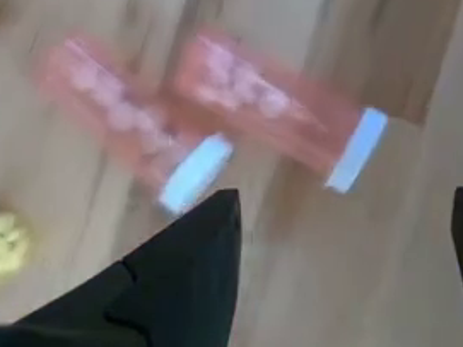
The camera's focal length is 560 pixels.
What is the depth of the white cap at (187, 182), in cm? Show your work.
Actual size: about 2.7 cm
Opposite edges: (167, 207), (226, 138)
Size in the image = sqrt((226 - 167)^2 + (207 - 138)^2) = 91 px
Depth = focal length * actual size / size in the image = 560 * 2.7 / 91 = 16.6 cm
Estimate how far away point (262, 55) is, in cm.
18.4
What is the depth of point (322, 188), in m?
0.183
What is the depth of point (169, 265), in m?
0.072
